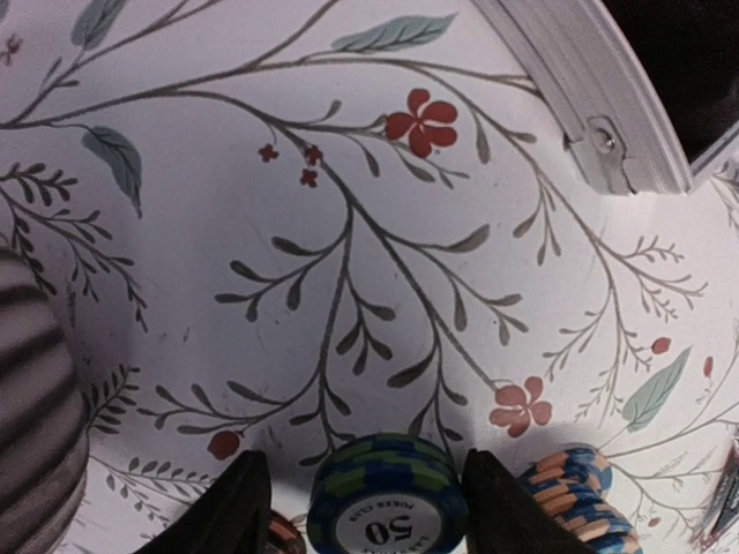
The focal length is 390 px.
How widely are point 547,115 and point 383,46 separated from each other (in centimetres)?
4.2

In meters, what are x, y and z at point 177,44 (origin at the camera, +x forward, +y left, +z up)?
(0.076, 0.045, 0.054)

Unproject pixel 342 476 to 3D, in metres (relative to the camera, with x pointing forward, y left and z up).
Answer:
(0.083, 0.006, -0.048)

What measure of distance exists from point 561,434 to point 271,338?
8.4cm

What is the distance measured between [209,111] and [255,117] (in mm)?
11

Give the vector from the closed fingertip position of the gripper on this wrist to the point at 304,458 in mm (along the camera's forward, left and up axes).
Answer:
(0, 16, 3)

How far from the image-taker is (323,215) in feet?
0.278

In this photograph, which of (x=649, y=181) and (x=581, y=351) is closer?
(x=649, y=181)

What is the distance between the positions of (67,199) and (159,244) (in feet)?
0.104

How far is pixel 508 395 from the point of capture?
0.094 m

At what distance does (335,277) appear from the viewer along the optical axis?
8.7 centimetres

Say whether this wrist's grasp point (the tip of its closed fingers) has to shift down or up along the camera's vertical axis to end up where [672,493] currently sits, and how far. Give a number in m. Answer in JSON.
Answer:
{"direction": "down", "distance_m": 0.037}

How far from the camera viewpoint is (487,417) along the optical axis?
0.310 ft

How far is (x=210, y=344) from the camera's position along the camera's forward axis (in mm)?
88

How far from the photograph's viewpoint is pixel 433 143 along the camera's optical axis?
0.272ft

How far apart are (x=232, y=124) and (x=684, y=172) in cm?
9.2

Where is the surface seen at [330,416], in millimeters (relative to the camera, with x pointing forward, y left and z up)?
(93, 9, -36)

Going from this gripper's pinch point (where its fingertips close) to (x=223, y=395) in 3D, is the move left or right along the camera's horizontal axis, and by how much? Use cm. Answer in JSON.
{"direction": "left", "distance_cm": 3.6}

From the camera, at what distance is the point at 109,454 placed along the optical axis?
0.093 metres

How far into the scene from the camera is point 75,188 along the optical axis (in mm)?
81

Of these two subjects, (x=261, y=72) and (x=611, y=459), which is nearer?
(x=261, y=72)

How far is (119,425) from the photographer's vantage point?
91mm

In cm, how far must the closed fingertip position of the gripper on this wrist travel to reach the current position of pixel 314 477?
1.4

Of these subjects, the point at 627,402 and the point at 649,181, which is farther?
the point at 627,402

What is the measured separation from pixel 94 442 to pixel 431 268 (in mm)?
111
